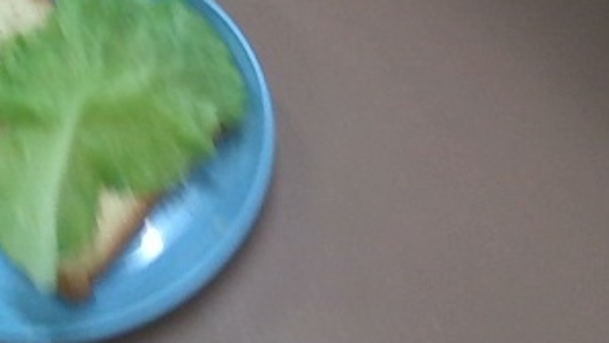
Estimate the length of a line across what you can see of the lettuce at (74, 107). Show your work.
Real size ≈ 10.1 cm
Opposite edges: (8, 41), (158, 191)
Size in pixels = √((158 − 8)² + (191 − 41)²) = 212 px
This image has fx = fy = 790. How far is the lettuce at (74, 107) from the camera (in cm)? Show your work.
Distance from the camera = focal length × real size / size in pixels = 790 × 10.1 / 212 = 37.6 cm
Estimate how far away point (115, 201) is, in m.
0.352
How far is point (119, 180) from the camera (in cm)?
35.1
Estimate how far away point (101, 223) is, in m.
0.347
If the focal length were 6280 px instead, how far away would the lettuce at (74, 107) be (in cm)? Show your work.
Distance from the camera = focal length × real size / size in pixels = 6280 × 10.1 / 212 = 299.2 cm
